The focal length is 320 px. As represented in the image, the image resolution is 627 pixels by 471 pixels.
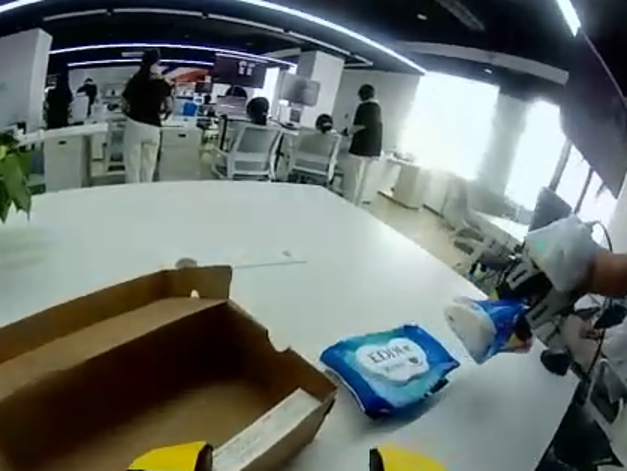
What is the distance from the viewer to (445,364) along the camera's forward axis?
38.3 centimetres

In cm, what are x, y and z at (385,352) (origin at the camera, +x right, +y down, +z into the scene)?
(9.5, 14.8, 38.1)

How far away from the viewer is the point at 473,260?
2.178 meters

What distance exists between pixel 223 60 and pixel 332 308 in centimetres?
314.9

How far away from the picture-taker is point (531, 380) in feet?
1.480

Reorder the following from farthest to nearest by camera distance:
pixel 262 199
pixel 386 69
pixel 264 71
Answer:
pixel 386 69 → pixel 264 71 → pixel 262 199

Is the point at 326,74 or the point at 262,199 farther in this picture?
the point at 326,74

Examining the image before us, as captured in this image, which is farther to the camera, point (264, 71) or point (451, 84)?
point (451, 84)

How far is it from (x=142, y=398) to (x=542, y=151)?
4.553 metres

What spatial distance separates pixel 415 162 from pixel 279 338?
177.86 inches

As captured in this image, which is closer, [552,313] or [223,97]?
[552,313]

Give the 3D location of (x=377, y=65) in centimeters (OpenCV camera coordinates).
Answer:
(121.2, -323.5, 519.6)

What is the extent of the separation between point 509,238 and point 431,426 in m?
1.872

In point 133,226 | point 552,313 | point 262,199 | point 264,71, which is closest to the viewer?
point 552,313

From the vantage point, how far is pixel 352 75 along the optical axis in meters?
5.721

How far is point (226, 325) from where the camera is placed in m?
0.322

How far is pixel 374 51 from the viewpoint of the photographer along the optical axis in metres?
4.604

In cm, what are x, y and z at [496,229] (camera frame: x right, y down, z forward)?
(123.7, -9.9, 189.7)

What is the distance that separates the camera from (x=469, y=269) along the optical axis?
2.244m

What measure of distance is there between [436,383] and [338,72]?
598.6 cm

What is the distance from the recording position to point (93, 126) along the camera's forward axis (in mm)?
2694

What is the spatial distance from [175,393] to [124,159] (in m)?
2.714

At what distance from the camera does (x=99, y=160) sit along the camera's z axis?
104.08 inches
